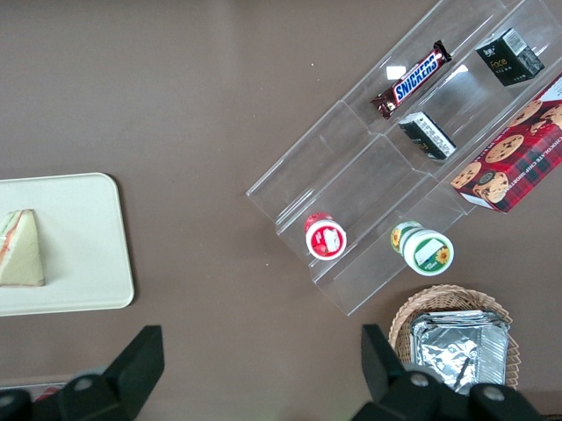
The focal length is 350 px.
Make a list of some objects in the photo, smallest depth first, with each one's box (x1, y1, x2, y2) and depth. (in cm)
white green-lidded container: [391, 221, 454, 276], 38.5 cm
red and white container: [305, 212, 347, 260], 42.9 cm
chocolate bar: [399, 112, 456, 160], 45.7 cm
chocolate bar: [371, 40, 452, 119], 51.1 cm
clear plastic organizer: [247, 0, 562, 314], 60.5 cm
wicker basket: [389, 285, 521, 389], 63.1 cm

